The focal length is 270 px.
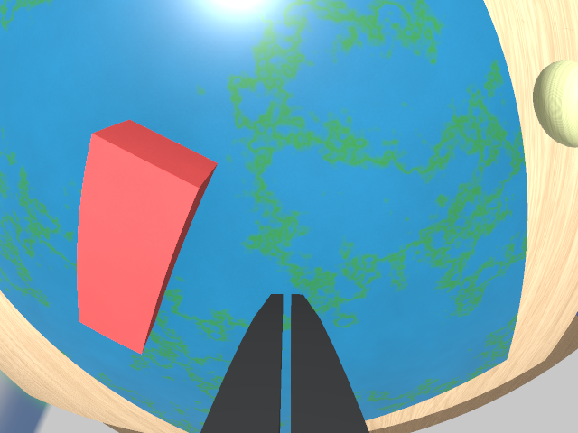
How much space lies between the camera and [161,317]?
0.147 m

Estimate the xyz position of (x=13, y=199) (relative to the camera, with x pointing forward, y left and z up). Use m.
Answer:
(0.107, 0.172, 0.010)

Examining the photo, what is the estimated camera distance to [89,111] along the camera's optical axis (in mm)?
89

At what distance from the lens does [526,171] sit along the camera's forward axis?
10.3cm

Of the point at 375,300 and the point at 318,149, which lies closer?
the point at 318,149

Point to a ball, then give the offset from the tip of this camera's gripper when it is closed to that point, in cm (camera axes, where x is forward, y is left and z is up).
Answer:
(558, 101), offset (-6.3, -10.7, 8.6)

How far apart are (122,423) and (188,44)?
52.4 cm

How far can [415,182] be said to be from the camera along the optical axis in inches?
4.21

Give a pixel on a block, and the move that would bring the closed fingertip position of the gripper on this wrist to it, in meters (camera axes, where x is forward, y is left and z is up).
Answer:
[133, 226], offset (-0.038, 0.055, 0.037)

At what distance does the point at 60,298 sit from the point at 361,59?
0.776 feet

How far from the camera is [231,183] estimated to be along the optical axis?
0.350 ft

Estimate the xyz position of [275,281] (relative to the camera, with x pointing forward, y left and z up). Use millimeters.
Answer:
(132, 6, -32)

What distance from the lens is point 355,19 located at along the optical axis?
0.252 ft

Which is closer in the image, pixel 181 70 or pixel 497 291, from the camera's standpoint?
pixel 181 70

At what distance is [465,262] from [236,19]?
0.527 ft

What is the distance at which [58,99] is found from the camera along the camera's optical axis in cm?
8.4

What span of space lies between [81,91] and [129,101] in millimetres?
27

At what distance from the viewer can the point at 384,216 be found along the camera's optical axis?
11.4 cm
